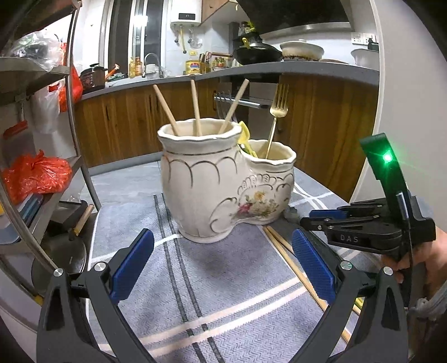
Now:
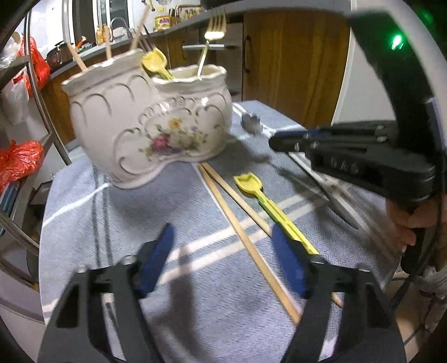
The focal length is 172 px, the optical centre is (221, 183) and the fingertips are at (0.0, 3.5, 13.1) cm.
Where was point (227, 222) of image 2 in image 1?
[293, 273]
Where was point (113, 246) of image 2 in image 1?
[197, 293]
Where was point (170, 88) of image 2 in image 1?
[260, 166]
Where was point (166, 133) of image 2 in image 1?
[250, 202]
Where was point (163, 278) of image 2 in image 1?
[250, 317]
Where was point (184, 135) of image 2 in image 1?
[262, 205]
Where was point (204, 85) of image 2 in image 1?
[284, 167]
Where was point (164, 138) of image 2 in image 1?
[247, 206]
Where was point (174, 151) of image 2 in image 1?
[248, 216]
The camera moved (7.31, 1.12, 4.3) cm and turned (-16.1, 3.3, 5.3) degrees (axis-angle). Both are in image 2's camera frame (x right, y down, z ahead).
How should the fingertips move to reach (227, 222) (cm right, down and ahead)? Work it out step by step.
Same point in image 1: (293, 273)
Lens distortion: too large to triangulate
Estimated depth ≈ 14.5 cm
Right of the camera = (x − centre x) × depth ÷ focal length = (227 − 221) × 14.5 ÷ 172 = 0.5 cm
Down from the camera = (y − centre y) × depth ÷ focal length = (222 − 183) × 14.5 ÷ 172 = 3.3 cm
Offset = (right, down, depth) − fingertips = (0.5, 3.3, 14.5) − (0.0, 3.5, 13.1) = (0.5, -0.2, 1.4) cm
Would closing now pinch that exact spot? maybe
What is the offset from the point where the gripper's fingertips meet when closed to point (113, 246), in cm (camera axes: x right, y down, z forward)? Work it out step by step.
Same point in image 1: (197, 293)
Lens distortion: too large to triangulate
Estimated depth ≈ 12.7 cm
Right of the camera ≈ -9.8 cm
Down from the camera ≈ 5.7 cm
Offset = (right, down, depth) − fingertips = (-9.8, 5.7, 12.7) − (0.0, 3.5, 13.1) = (-9.8, 2.2, -0.4) cm
Would closing now pinch that exact spot? no
